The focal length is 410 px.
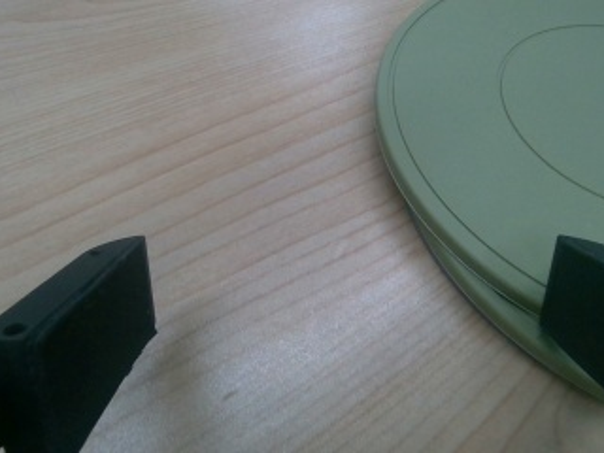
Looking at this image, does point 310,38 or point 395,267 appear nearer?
point 395,267

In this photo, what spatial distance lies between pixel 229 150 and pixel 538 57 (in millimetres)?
108

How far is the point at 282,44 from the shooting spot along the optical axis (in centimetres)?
16.8

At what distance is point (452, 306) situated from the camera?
11.3 centimetres

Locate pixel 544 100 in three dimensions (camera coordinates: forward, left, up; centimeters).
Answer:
(12.2, -7.3, 3.8)

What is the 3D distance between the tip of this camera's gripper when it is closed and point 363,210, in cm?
2.2

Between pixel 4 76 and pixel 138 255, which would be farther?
pixel 4 76

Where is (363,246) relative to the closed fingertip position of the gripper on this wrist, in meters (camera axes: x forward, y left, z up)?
(0.009, -0.009, 0.002)

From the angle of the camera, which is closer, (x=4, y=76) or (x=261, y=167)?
(x=261, y=167)

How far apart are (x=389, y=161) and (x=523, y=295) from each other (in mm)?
52

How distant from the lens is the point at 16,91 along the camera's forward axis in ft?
0.508

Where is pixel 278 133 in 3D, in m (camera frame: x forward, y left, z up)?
(0.144, 0.008, 0.033)

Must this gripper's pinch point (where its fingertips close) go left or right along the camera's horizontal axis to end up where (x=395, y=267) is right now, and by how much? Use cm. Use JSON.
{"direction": "right", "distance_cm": 1.7}

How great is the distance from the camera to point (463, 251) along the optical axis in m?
0.108

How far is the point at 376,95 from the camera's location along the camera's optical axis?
127 mm

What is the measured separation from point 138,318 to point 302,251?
53 mm

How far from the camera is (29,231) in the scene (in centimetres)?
12.5

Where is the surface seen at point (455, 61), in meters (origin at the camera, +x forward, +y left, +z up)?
(0.133, -0.050, 0.054)

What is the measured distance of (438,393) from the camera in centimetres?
10.2

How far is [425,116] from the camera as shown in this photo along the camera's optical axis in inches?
4.65

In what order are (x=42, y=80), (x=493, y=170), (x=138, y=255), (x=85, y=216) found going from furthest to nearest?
(x=42, y=80) > (x=85, y=216) > (x=493, y=170) > (x=138, y=255)

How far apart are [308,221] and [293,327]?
0.109 ft

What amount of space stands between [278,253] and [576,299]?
7.4 cm

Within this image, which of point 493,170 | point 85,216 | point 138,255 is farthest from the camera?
point 85,216

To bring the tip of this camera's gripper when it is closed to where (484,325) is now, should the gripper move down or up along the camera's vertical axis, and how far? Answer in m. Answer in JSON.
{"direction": "down", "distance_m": 0.019}

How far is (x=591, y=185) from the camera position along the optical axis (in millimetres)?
103

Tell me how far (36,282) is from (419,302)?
10.9cm
